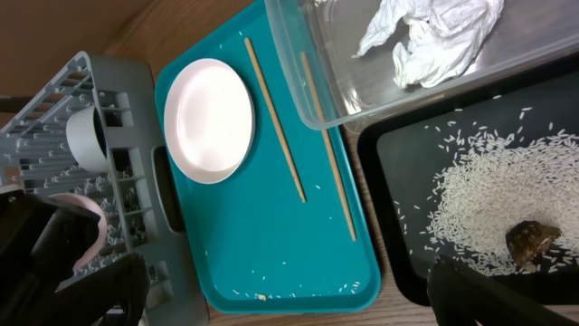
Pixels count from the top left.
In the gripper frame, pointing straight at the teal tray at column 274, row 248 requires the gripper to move down.
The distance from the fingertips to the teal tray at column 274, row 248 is 33.4 cm.
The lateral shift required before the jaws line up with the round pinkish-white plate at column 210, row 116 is 12.3 cm to the left.
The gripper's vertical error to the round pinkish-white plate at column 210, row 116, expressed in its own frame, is 5.5 cm down.
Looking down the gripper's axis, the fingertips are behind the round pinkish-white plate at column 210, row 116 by 37.6 cm.
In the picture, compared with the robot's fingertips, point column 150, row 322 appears lower.
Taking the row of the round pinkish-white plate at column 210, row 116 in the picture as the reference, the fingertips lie below it.
